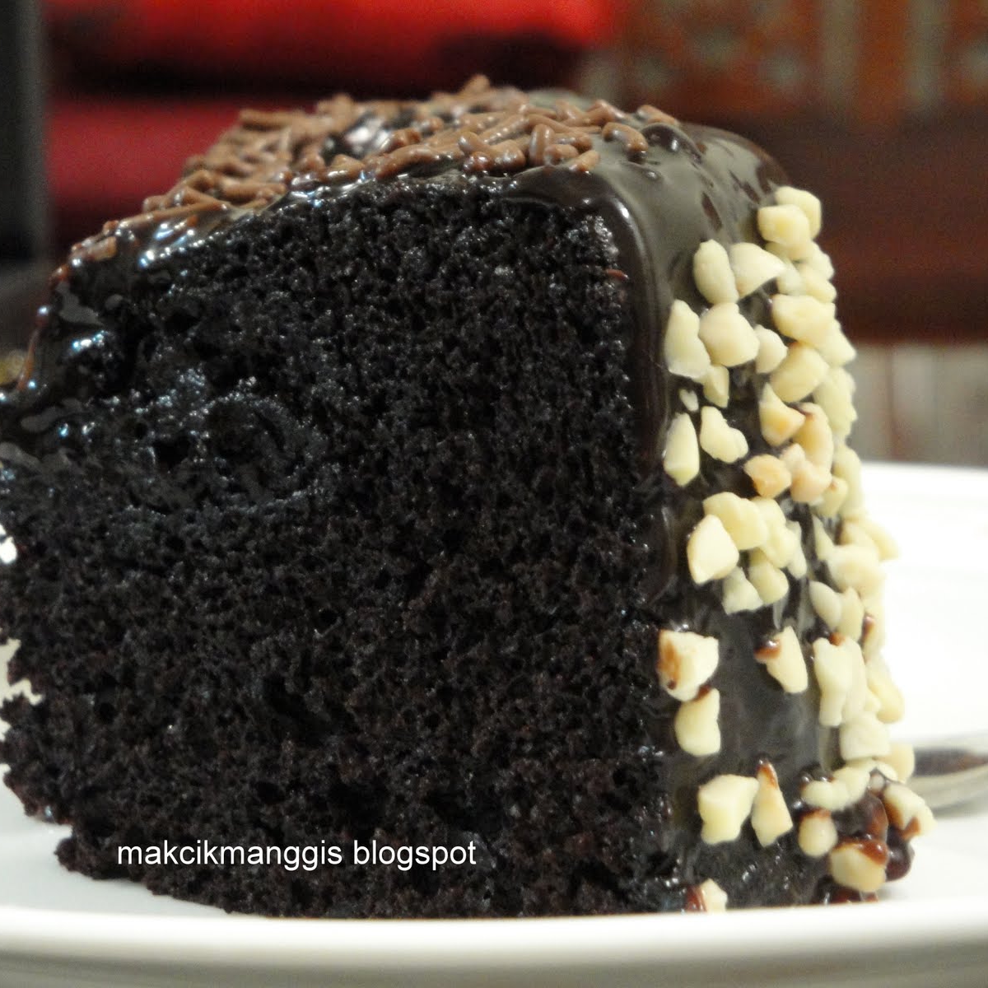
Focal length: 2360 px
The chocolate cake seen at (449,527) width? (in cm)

Just about 8.5 cm.

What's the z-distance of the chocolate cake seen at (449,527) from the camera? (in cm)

Depth: 23.9 cm.

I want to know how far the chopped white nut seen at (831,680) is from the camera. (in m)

Roughly 0.241 m.

